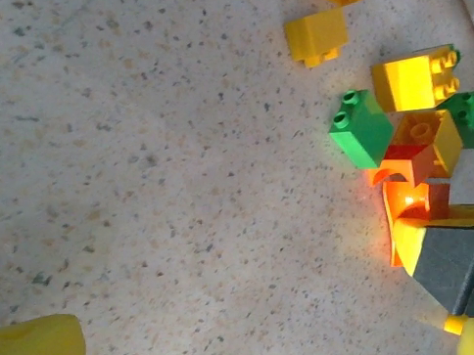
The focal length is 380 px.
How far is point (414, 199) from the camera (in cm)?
25.2
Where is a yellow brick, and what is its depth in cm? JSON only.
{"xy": [315, 37], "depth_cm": 18.8}
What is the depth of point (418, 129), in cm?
27.0
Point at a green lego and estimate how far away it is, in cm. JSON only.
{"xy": [360, 130], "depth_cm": 21.9}
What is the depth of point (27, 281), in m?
0.124
